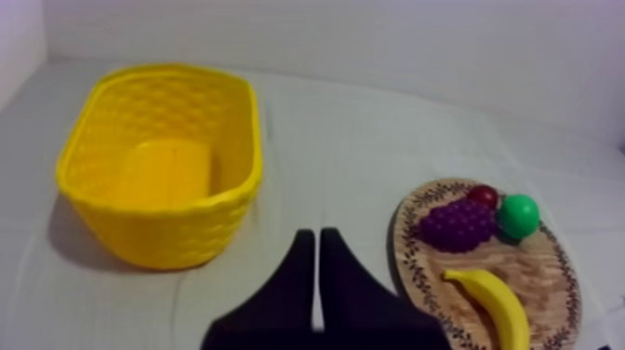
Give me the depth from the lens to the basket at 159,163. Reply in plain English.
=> From the lens, the basket at 159,163 is about 0.442 meters away.
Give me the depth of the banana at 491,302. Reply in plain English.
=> From the lens, the banana at 491,302 is about 0.374 meters away.
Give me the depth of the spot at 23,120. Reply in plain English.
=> From the lens, the spot at 23,120 is about 0.460 meters away.
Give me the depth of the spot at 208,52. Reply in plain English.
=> From the lens, the spot at 208,52 is about 0.652 meters away.
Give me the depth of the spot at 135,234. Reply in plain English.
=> From the lens, the spot at 135,234 is about 0.284 meters away.
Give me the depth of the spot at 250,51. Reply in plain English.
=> From the lens, the spot at 250,51 is about 0.661 meters away.
